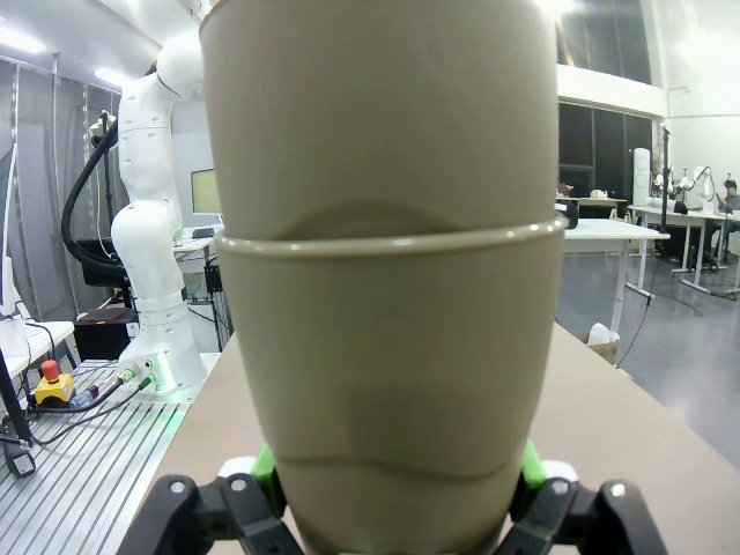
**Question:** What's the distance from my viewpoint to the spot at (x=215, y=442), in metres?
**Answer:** 0.43 metres.

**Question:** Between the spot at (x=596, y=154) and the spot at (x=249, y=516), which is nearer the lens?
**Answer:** The spot at (x=249, y=516).

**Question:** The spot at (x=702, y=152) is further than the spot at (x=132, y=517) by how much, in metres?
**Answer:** 3.71 metres.

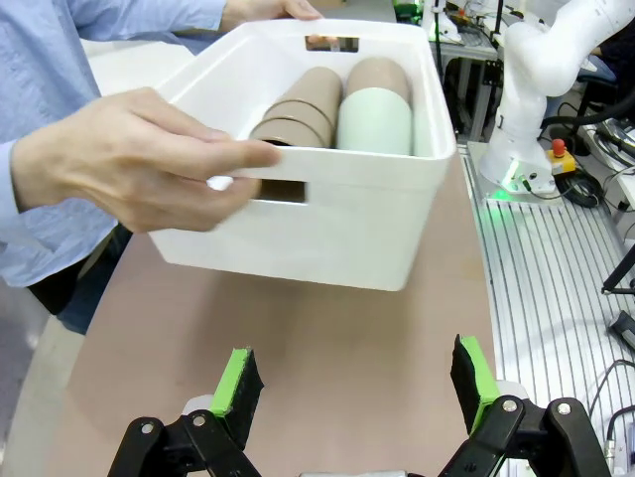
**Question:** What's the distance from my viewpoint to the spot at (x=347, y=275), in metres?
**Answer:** 0.30 metres.

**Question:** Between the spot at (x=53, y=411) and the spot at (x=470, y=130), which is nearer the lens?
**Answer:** The spot at (x=53, y=411).

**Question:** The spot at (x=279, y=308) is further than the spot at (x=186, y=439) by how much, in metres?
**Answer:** 0.41 metres.

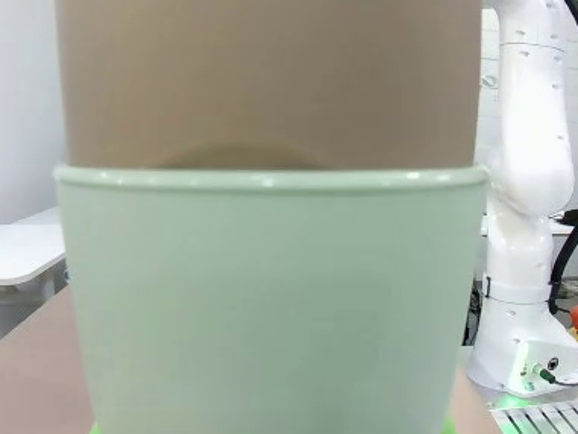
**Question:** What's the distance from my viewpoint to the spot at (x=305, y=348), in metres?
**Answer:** 0.08 metres.

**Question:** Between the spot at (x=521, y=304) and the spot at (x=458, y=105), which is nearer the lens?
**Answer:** The spot at (x=458, y=105).

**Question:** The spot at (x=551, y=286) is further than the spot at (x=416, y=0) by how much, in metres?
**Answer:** 0.75 metres.

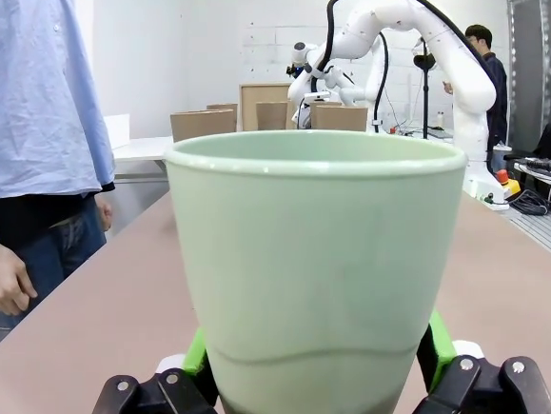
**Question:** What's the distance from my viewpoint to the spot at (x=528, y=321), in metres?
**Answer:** 0.23 metres.

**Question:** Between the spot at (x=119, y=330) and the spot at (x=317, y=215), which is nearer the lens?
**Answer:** The spot at (x=317, y=215).

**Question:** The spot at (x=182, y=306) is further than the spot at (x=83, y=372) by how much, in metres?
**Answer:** 0.09 metres.

